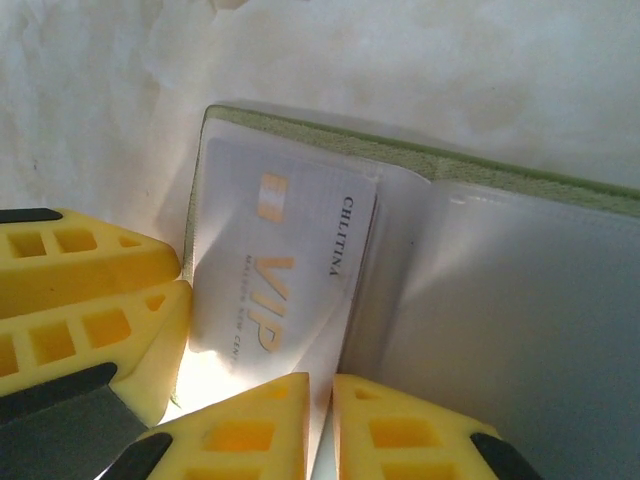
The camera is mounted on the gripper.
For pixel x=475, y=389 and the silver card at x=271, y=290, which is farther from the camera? the silver card at x=271, y=290
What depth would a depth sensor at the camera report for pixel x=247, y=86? around 11.2 cm
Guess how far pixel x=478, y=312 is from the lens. around 7.9 cm
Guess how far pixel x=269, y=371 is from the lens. around 10.7 cm
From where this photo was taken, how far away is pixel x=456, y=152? around 8.2 cm
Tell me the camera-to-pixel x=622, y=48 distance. around 6.5 cm
